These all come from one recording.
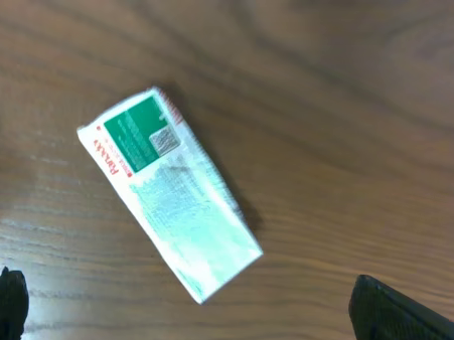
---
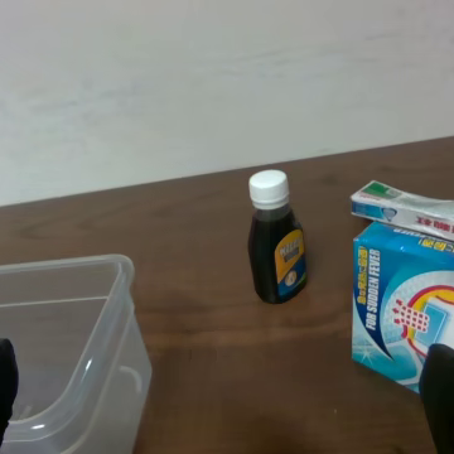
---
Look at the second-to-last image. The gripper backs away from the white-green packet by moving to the right.
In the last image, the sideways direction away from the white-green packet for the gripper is left.
